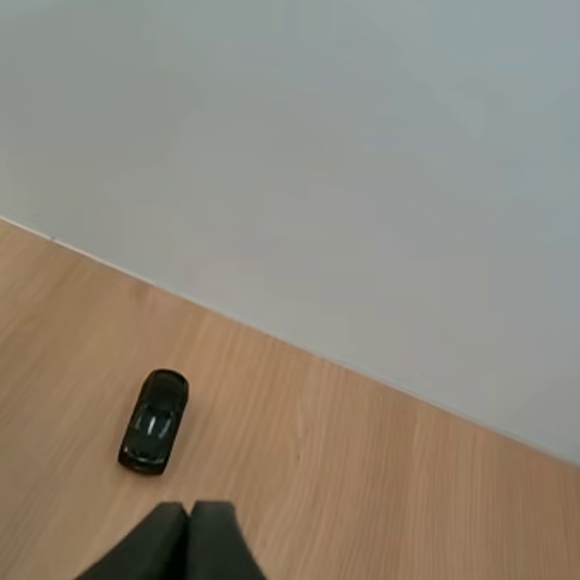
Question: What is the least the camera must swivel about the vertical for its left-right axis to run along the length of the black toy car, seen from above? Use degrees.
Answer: 82

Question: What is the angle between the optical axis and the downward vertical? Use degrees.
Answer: 53

